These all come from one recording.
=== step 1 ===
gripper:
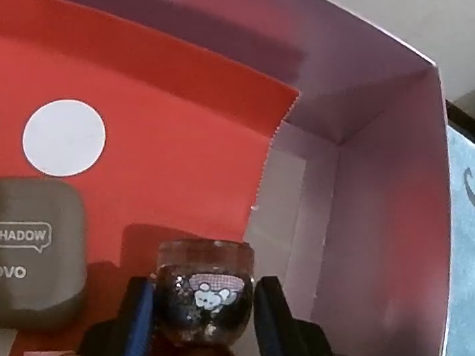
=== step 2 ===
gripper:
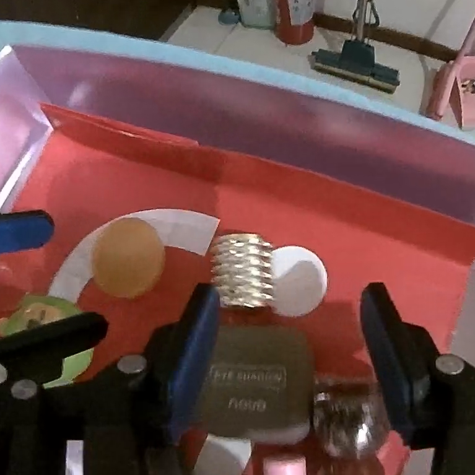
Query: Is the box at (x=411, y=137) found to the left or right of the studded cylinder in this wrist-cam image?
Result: right
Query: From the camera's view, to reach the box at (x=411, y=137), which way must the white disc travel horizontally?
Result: right
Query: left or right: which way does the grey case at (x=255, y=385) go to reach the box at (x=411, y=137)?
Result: right
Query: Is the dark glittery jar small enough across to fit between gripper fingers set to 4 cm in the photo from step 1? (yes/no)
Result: yes
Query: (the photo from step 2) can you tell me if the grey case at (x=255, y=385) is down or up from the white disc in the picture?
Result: down
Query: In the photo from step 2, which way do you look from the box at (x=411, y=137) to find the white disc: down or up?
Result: down
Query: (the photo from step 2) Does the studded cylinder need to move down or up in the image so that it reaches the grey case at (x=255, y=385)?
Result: down
